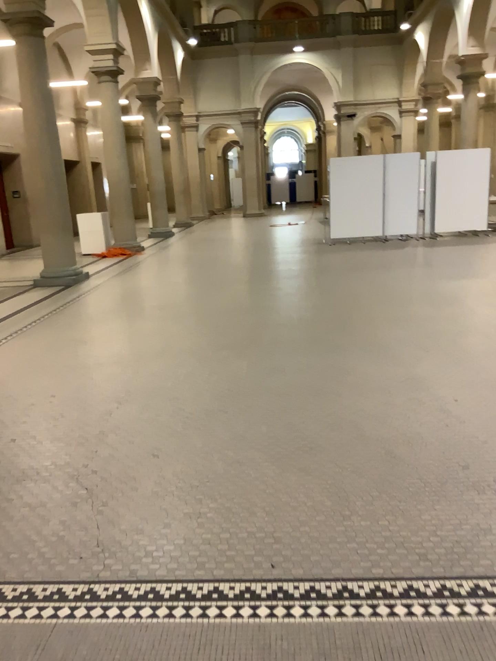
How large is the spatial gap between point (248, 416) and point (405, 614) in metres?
1.89

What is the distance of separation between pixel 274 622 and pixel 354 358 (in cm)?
297

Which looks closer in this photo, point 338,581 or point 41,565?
point 338,581

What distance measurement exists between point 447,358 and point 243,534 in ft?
9.02

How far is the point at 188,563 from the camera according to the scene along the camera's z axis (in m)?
2.29

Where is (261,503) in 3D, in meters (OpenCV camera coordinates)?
(0.07, 0.88, 2.69)

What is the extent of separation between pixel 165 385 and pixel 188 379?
7.7 inches

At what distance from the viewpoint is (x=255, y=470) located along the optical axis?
9.89 feet

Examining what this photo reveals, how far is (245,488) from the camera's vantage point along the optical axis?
9.32 ft

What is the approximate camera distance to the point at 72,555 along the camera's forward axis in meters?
2.39

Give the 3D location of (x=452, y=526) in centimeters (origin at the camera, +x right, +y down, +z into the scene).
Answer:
(90, 90, 243)

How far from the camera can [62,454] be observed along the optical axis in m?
3.32

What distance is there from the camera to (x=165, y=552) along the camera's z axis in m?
2.37

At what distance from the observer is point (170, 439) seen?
3.45 meters

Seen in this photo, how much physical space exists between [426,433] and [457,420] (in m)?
0.29

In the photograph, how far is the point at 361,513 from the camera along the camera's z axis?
2.56 metres

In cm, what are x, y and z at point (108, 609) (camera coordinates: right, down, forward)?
(-52, 107, 207)

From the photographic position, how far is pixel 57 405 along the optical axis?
13.5ft

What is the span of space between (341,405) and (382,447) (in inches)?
25.3
